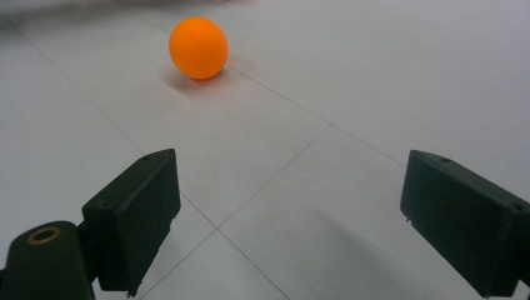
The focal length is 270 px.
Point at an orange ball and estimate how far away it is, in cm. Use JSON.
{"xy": [198, 40], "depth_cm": 17.2}
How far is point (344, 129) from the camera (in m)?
0.17
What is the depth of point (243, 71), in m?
0.21
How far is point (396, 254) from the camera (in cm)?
11.8
